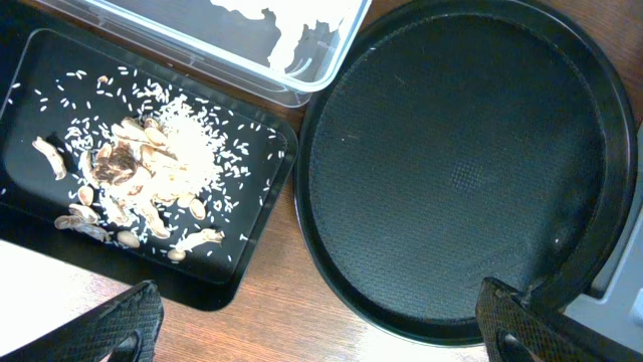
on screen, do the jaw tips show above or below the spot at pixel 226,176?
below
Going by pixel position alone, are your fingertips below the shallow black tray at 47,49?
yes
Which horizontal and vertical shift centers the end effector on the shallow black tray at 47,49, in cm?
left by 24.6 / up by 5.1
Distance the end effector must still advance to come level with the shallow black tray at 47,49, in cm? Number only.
24.0
